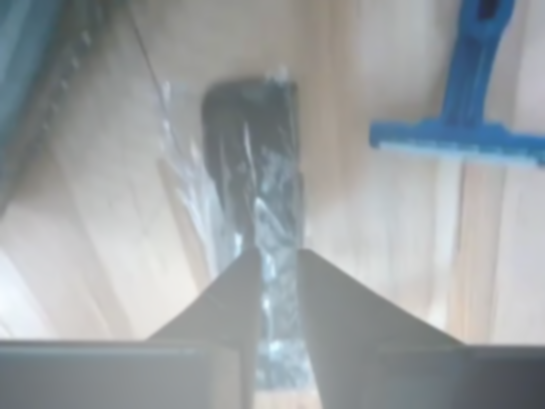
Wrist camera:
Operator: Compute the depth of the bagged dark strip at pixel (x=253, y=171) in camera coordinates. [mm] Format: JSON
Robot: {"estimate_mm": 104}
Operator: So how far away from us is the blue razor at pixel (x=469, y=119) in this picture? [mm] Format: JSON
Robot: {"estimate_mm": 92}
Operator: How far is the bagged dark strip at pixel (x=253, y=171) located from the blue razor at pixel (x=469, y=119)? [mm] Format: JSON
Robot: {"estimate_mm": 55}
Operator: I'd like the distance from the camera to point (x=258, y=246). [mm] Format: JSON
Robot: {"estimate_mm": 114}
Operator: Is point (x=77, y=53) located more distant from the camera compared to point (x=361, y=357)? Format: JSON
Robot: {"estimate": true}
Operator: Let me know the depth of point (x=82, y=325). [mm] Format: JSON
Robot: {"estimate_mm": 139}
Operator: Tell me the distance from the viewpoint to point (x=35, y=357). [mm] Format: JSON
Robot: {"estimate_mm": 33}
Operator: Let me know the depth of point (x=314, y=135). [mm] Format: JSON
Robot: {"estimate_mm": 102}
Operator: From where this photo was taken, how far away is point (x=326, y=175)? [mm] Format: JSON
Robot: {"estimate_mm": 108}
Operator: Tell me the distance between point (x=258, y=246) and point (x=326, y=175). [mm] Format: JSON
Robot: {"estimate_mm": 30}
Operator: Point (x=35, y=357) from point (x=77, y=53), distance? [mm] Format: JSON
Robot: {"estimate_mm": 84}
